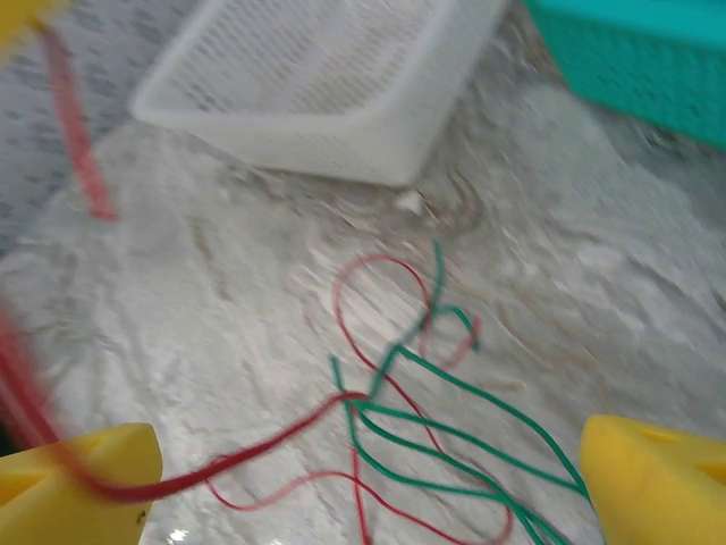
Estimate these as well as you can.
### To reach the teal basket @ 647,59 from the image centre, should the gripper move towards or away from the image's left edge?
away from

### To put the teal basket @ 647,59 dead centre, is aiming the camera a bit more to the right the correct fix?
yes

